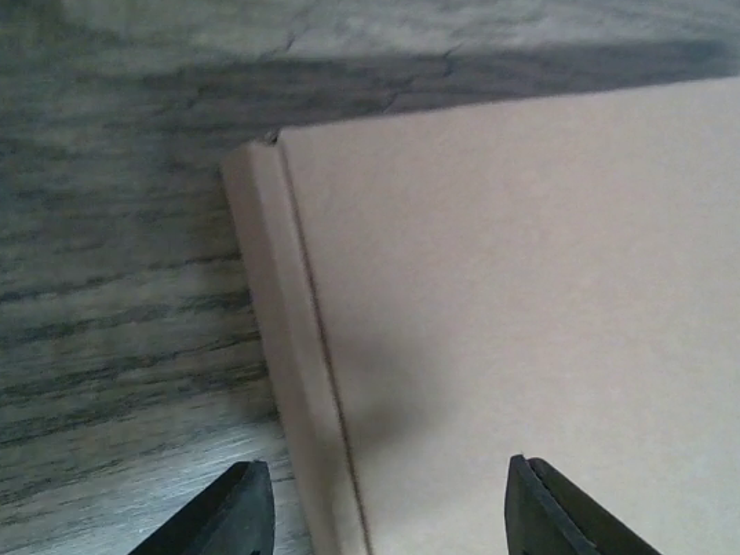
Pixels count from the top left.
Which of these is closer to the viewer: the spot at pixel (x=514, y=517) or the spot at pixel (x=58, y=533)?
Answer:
The spot at pixel (x=514, y=517)
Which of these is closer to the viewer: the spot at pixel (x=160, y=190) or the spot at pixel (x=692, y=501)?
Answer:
The spot at pixel (x=160, y=190)
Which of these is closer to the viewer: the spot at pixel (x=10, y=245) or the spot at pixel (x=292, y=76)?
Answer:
The spot at pixel (x=10, y=245)
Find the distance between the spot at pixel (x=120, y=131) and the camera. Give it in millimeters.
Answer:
114 mm
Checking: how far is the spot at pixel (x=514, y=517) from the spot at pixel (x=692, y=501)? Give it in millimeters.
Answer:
105 mm
